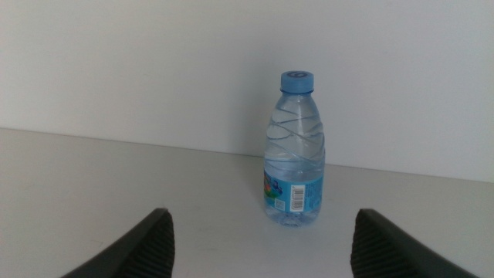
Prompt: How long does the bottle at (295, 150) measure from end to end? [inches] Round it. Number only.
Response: 7

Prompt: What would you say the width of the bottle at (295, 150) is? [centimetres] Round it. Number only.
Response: 6

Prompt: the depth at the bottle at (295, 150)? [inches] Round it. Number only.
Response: 14

